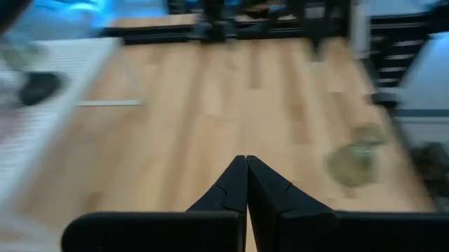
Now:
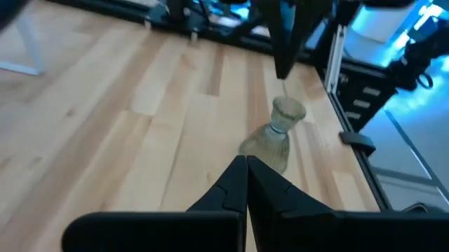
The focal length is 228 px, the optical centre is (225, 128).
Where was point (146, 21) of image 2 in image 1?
[192, 40]
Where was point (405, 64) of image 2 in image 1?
[442, 5]
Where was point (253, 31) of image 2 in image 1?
[280, 17]
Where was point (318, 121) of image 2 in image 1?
[347, 89]
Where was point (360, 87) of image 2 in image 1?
[394, 41]
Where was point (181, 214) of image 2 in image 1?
on the gripper
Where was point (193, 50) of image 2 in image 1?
[233, 53]
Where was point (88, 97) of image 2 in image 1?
[175, 111]
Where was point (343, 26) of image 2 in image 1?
out of view
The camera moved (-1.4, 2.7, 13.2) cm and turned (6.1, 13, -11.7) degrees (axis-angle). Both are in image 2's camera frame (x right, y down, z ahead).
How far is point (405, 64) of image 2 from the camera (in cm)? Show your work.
In image 1: (442, 5)
Lens distortion: small
Corrected for the turn = (442, 5) rotated by (-6.1, -13, 11.7) degrees = (368, 84)
Disparity in x = 368 - 405 = -37 px
Pixels from centre = 368 - 225 = 143 px
Depth = (focal length * move right - pixels from centre * move ahead) / disparity = (228 * (-1.4) - 143 * 13.2) / (-37) = (-319.2 - 1887.6) / (-37) = -2206.8 / (-37) = 59.6 cm
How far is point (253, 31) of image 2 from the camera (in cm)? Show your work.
In image 1: (280, 17)
Lens distortion: small
Corrected for the turn = (280, 17) rotated by (-6.1, -13, 11.7) degrees = (244, 56)
Disparity in y = 56 - 31 = 25 px
Pixels from centre = 56 - 128 = -72 px
Depth = (focal length * move down - pixels from centre * move ahead) / disparity = (228 * 2.7 - (-72) * 13.2) / 25 = (615.6 - (-950.4)) / 25 = 1566 / 25 = 62.6 cm
